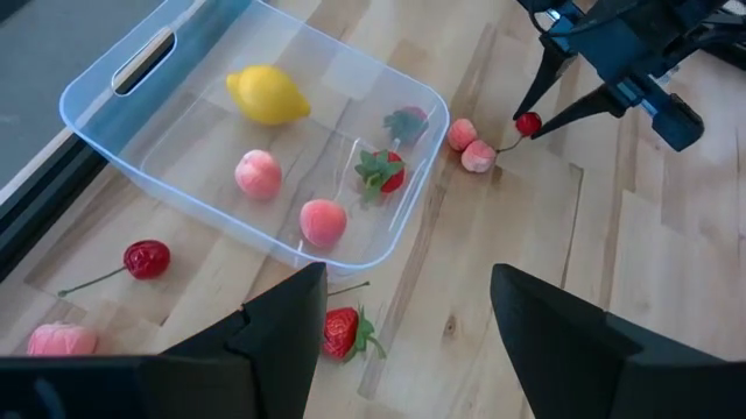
the strawberry located at (340, 332) depth estimate: 23.1 cm
the yellow lemon located at (269, 93) aperture needed: 4.7 cm
